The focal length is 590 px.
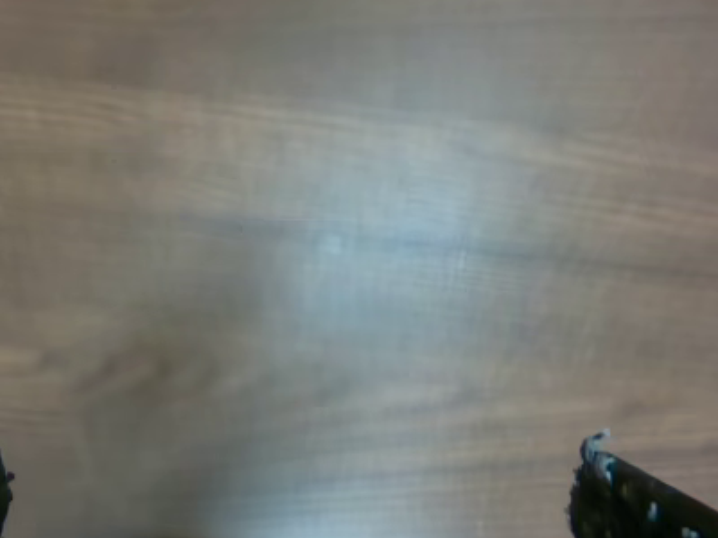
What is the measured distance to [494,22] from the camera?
37.8 cm

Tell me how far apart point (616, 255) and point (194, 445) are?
28.4 cm

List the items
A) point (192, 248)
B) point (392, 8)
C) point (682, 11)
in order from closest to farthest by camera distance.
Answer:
point (192, 248)
point (392, 8)
point (682, 11)

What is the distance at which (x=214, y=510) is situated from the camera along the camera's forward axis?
33.8 centimetres

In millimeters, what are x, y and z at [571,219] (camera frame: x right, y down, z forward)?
(131, -31, 378)

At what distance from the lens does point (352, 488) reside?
13.79 inches

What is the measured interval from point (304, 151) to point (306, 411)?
6.21 inches

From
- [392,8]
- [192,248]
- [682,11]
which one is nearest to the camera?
[192,248]

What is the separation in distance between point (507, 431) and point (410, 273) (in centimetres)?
11.3

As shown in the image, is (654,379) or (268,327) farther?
(654,379)

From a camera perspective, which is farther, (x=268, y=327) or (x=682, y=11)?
(x=682, y=11)

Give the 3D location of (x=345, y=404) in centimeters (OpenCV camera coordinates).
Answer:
(-0.9, 8.2, 35.2)

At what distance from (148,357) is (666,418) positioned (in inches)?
12.61

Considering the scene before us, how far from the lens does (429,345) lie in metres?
0.361

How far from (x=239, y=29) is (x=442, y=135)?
14.2 centimetres

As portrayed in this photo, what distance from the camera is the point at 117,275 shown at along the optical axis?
1.103ft

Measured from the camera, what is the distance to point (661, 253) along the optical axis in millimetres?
385

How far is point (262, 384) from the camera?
1.133 ft

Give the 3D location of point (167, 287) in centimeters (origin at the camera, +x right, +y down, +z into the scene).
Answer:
(-11.5, 1.1, 34.0)

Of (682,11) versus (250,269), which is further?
(682,11)

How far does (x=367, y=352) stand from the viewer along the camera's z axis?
0.355 meters

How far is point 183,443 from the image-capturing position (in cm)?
33.7

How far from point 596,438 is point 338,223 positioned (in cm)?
20.7
